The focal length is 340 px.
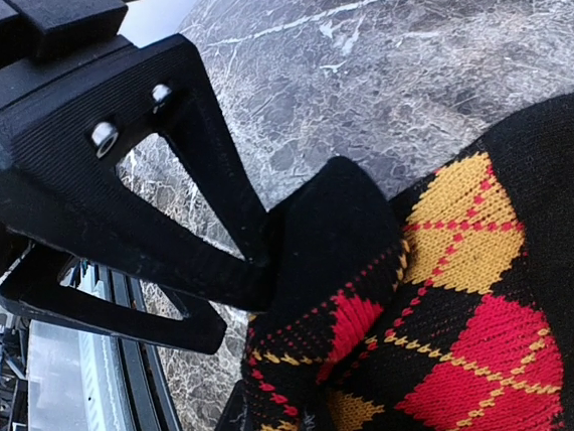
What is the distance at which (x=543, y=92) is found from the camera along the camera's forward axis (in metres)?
0.080

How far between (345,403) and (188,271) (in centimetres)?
5.5

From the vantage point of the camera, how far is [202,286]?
0.236 ft

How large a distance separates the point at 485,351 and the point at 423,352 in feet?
0.052

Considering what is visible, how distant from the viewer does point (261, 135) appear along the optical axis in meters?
0.178

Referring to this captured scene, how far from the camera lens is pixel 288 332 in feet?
0.246

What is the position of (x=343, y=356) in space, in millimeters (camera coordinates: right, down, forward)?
(14, 35, 80)

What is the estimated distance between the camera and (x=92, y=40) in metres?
0.061

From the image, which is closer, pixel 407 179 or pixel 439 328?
pixel 439 328

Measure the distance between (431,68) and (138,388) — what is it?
22.4cm

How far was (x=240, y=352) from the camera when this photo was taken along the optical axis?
130 millimetres

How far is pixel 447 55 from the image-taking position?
0.110m

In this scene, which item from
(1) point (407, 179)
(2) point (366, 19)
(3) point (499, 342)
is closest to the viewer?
(3) point (499, 342)

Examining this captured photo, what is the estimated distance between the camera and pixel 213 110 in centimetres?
8.8

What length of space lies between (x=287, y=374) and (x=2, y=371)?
11.977 feet

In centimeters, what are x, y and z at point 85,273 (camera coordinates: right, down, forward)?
(-24.1, 6.9, 36.0)

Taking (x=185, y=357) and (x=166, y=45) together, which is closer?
(x=166, y=45)

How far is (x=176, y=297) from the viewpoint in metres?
0.117

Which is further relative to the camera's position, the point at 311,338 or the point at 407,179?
the point at 407,179

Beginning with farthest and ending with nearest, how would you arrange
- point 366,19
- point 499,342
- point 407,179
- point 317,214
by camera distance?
point 366,19 > point 407,179 > point 317,214 > point 499,342

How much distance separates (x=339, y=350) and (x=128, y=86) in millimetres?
76

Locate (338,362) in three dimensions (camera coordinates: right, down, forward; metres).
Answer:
(0.013, 0.036, 0.079)

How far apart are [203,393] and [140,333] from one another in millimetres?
57
